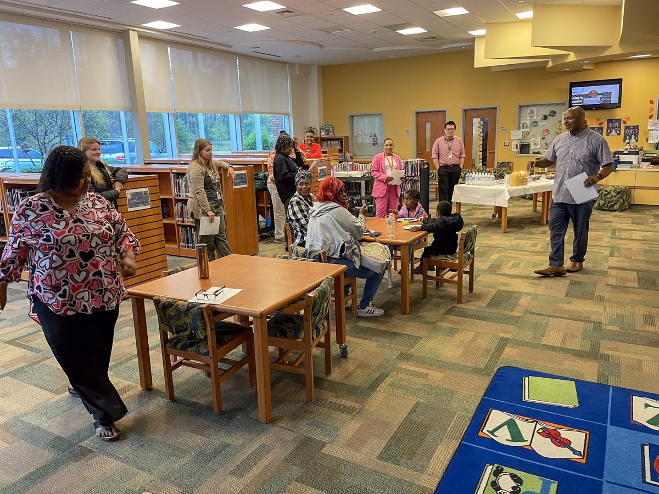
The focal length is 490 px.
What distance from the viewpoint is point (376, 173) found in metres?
6.96

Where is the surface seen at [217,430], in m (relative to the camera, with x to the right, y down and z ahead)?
(-0.61, 1.01, 2.67)

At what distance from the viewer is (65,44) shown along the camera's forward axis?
831 cm

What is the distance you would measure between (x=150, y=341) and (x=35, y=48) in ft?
21.5

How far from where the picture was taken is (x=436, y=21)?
9.14m

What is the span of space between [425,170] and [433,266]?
4.08 meters

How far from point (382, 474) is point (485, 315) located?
7.50 feet

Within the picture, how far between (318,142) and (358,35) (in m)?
4.59

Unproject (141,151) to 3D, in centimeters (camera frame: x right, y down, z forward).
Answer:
(-368, -187, 952)

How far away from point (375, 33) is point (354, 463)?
9.58 m

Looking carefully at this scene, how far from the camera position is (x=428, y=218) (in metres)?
4.68

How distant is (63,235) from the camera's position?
2.25m

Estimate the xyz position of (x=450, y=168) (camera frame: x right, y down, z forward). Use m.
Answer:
(2.13, -1.39, 8.59)

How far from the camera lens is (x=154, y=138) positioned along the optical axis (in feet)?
33.6

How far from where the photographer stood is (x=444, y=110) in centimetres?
1299

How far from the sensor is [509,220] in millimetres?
8742

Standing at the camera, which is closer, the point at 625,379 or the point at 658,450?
the point at 658,450

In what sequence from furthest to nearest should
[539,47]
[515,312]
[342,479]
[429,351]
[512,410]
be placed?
[539,47], [515,312], [429,351], [512,410], [342,479]

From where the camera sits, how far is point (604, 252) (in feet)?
20.5

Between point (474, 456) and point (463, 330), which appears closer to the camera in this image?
point (474, 456)

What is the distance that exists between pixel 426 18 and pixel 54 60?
257 inches

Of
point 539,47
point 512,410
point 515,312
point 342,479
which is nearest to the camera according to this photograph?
point 342,479

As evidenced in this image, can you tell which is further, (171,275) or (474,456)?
(171,275)
